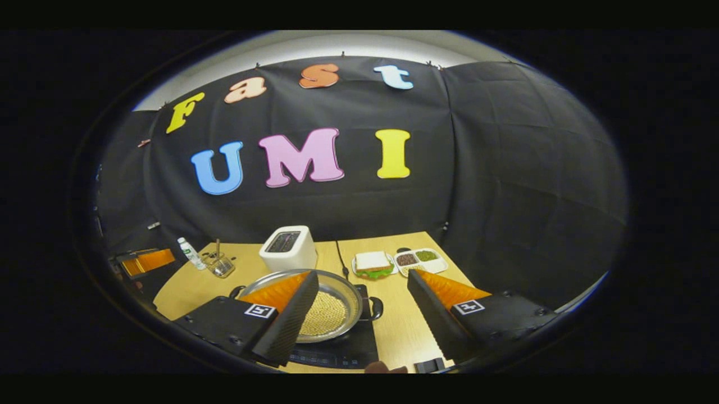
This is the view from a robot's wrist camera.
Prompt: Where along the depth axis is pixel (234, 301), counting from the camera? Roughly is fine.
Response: Roughly 6 cm.

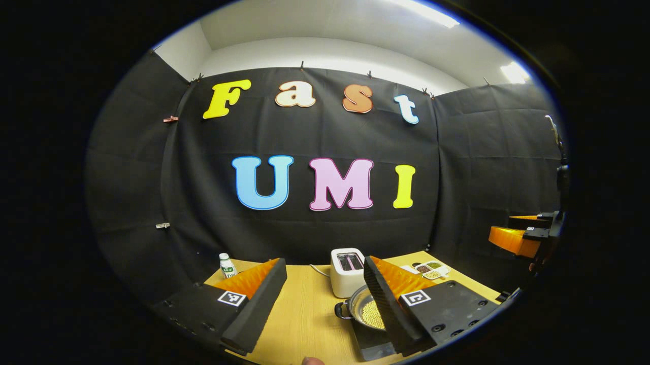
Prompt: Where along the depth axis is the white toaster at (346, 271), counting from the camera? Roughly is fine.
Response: Roughly 48 cm.

